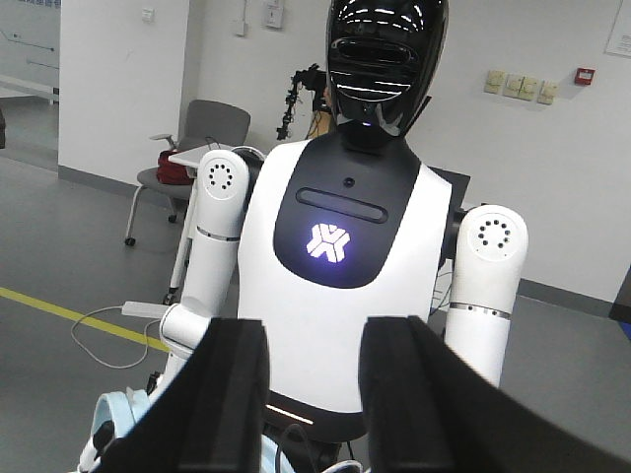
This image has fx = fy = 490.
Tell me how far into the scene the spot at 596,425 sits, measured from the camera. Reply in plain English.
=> I'd say 2.28 metres.
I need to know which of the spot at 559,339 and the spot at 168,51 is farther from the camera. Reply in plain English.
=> That would be the spot at 168,51.
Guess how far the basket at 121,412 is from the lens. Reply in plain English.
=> Its depth is about 0.39 metres.
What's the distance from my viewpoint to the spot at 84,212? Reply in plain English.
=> 3.53 metres from the camera.
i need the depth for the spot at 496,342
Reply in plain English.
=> Around 0.68 metres.
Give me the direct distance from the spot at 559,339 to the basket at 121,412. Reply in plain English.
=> 3.14 metres or so.
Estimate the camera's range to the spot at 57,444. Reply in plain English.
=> Approximately 1.63 metres.
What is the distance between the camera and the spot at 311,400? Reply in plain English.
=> Close to 0.72 metres.
